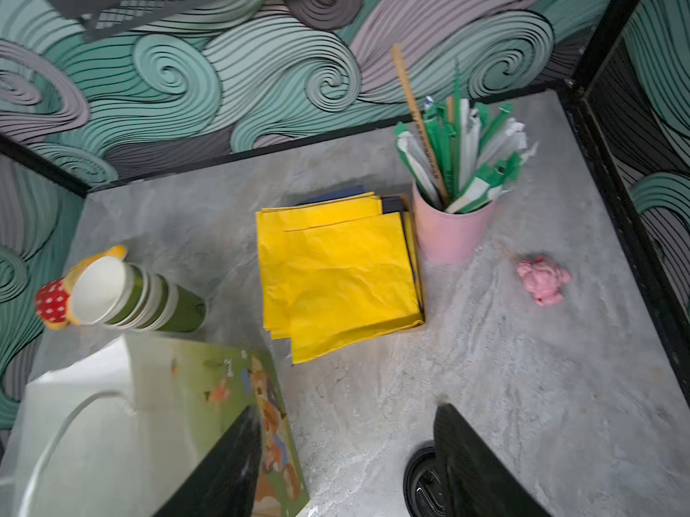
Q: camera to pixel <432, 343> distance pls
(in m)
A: approximately 0.45 m
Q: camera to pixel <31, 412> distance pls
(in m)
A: approximately 0.27 m
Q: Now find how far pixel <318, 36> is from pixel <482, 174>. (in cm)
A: approximately 40 cm
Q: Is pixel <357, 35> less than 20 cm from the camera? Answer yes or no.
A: no
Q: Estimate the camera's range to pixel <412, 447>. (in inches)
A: approximately 16 in
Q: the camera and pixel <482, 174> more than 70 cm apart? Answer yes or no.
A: no
